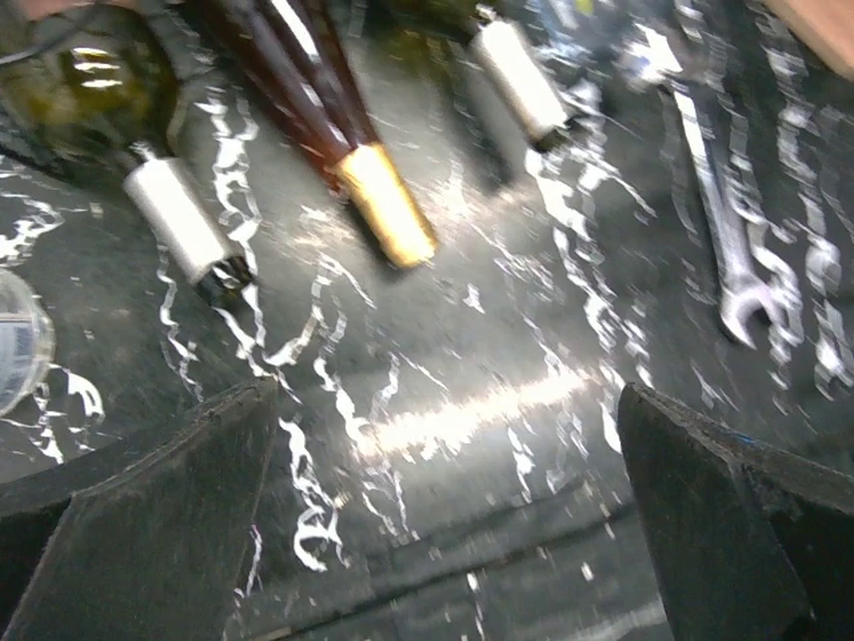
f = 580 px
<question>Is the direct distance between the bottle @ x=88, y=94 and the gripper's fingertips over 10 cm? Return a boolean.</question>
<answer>true</answer>
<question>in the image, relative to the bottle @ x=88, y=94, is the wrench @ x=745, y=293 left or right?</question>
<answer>right</answer>
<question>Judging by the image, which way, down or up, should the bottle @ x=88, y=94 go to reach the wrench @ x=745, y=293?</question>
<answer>down</answer>
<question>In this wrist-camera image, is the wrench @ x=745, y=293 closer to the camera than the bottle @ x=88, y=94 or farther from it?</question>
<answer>farther</answer>
